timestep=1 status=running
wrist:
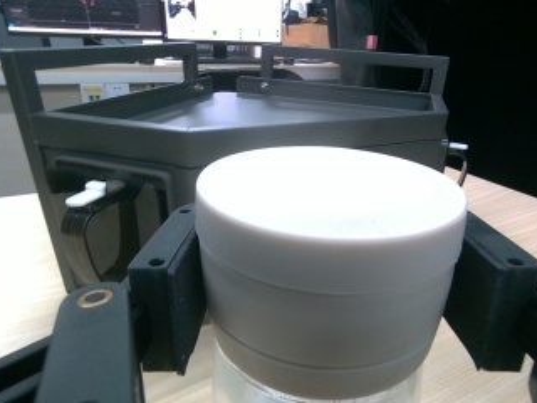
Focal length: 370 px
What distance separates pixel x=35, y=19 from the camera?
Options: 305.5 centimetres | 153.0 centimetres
153.0 centimetres
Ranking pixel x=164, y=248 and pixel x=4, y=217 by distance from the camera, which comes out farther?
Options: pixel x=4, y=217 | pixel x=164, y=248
pixel x=4, y=217
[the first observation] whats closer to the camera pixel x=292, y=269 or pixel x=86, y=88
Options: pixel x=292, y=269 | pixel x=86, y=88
pixel x=292, y=269
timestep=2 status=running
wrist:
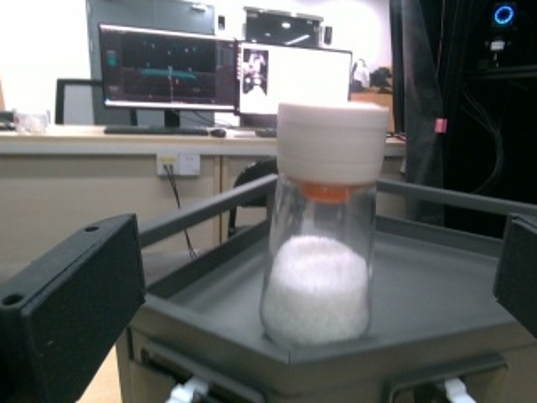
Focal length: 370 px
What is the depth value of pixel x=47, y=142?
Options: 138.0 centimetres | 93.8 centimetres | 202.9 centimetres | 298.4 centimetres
138.0 centimetres
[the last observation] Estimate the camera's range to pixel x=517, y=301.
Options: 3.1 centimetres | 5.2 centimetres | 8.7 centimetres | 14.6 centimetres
8.7 centimetres
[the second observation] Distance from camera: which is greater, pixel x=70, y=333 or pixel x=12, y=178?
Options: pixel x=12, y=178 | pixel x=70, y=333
pixel x=12, y=178
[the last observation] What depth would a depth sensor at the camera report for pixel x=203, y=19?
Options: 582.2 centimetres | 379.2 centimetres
379.2 centimetres
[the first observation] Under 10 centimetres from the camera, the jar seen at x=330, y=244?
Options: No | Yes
Yes
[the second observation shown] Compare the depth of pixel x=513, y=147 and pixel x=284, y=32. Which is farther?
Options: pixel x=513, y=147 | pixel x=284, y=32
pixel x=284, y=32
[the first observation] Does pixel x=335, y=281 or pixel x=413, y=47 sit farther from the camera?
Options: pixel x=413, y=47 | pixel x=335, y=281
pixel x=413, y=47
